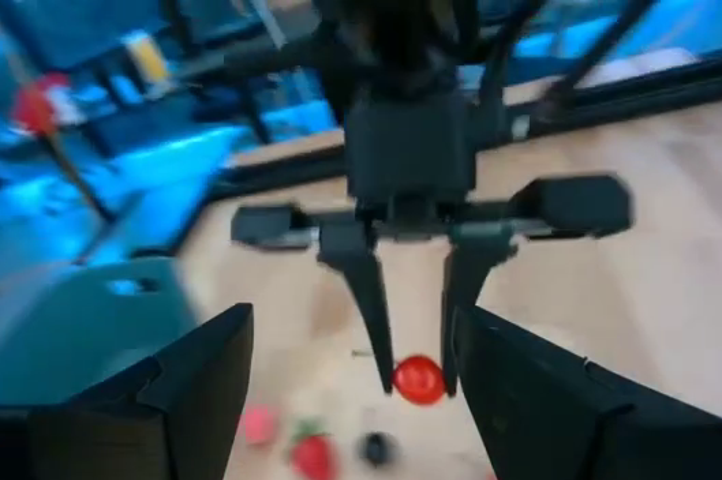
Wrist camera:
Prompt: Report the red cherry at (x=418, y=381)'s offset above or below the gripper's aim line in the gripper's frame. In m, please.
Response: down 0.081m

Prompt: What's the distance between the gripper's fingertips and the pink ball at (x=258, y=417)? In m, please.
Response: 0.293m

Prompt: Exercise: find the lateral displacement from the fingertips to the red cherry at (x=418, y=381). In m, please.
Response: right 0.041m

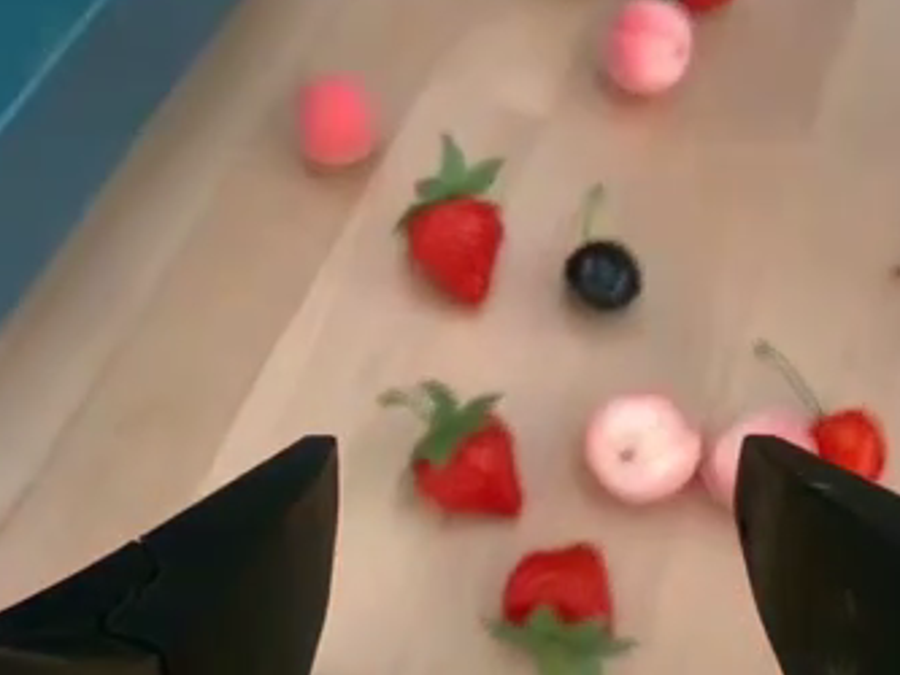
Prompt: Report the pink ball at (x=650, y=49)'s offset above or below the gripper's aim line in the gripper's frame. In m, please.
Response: up 0.042m

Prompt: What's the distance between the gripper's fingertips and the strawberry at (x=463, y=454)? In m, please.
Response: 0.138m

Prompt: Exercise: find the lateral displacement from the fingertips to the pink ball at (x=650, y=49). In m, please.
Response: right 0.066m

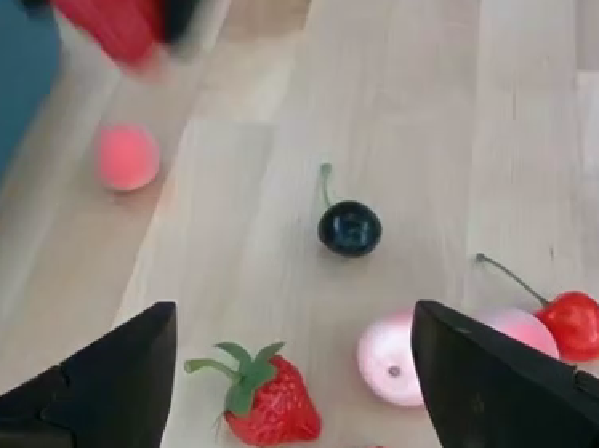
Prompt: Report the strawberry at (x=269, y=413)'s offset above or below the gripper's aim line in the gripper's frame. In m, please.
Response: down 0.061m

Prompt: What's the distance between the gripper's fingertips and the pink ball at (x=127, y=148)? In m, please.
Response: 0.155m

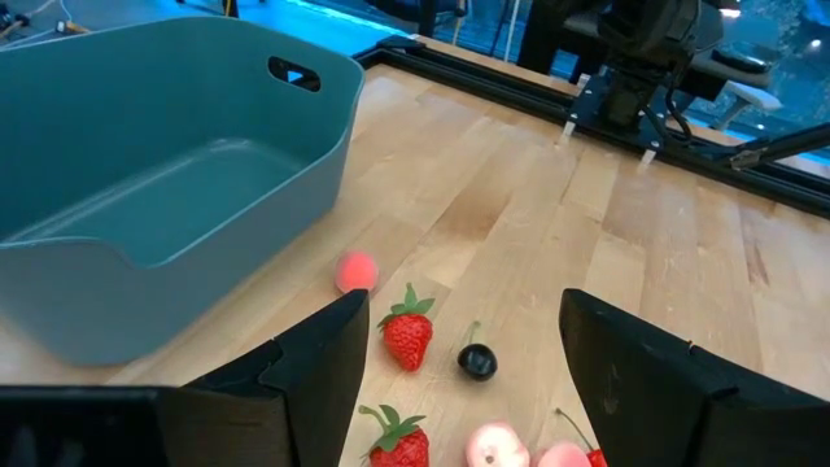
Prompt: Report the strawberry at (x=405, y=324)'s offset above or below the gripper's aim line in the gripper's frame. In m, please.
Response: down 0.089m

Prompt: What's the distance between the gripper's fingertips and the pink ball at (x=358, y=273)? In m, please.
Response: 0.203m

